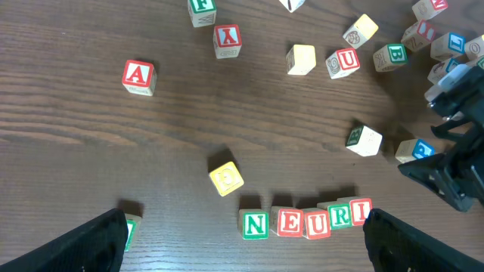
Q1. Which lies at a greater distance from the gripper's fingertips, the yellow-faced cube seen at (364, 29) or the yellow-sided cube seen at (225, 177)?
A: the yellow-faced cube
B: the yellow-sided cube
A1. A: the yellow-faced cube

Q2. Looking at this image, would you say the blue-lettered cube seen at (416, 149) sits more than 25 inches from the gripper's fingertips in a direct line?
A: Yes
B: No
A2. B: No

